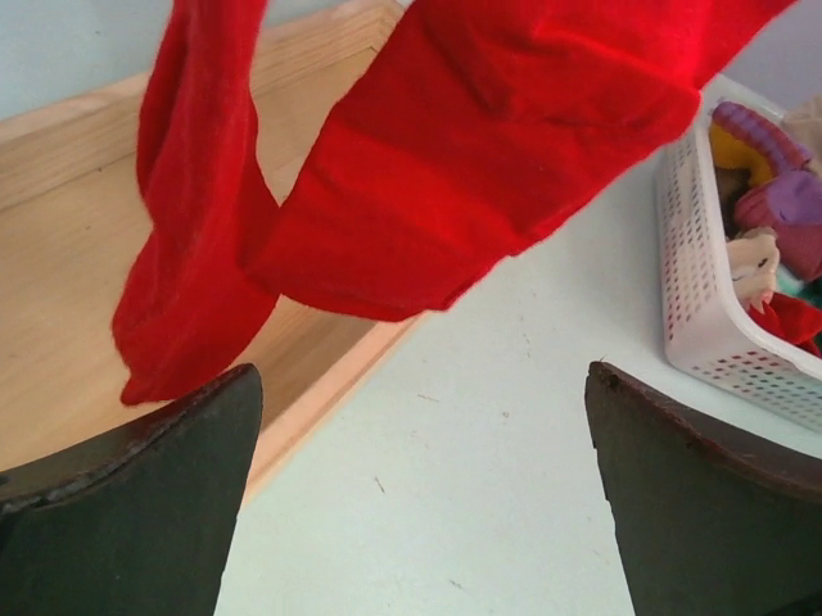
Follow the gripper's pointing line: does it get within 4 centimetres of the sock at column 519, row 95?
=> no
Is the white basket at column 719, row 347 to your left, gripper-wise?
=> no
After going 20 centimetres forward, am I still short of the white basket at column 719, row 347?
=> no
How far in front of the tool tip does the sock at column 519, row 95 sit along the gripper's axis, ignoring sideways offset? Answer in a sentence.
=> Along where the gripper points, the separation between its tips and the sock at column 519, row 95 is 14 millimetres.
